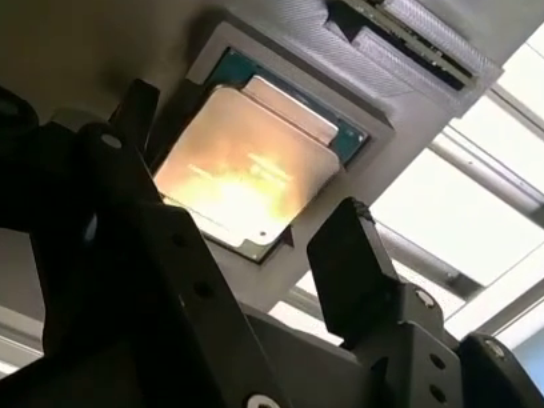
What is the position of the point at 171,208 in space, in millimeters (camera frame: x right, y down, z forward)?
(-18, 1, 95)

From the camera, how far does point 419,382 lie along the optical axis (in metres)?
0.09

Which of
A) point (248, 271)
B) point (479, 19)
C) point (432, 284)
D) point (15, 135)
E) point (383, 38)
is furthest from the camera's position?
point (432, 284)

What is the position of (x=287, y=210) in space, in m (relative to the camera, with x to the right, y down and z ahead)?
(0.004, 0.002, 0.154)

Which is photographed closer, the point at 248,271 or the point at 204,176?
the point at 204,176

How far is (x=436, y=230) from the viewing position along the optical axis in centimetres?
19.3

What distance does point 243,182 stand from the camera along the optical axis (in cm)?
14.8

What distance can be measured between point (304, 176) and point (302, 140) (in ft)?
0.04

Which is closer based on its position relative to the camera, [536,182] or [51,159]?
[51,159]

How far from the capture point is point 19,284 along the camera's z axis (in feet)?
0.59

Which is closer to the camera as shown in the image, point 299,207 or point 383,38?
point 383,38

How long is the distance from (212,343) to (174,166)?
0.266 feet

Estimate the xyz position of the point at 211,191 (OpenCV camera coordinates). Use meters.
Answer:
(-0.017, -0.004, 0.149)

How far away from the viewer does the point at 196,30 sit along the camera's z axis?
5.38 inches

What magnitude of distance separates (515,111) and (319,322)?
105 millimetres

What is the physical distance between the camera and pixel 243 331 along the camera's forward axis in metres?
0.08

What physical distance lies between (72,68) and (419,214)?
4.85 inches

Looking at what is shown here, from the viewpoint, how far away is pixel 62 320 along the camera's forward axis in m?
0.09

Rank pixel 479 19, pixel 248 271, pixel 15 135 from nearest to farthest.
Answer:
pixel 15 135 → pixel 479 19 → pixel 248 271

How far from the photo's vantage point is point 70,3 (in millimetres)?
129

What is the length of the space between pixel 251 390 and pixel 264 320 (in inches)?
0.93

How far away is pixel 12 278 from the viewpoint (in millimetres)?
179

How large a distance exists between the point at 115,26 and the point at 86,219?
63 mm
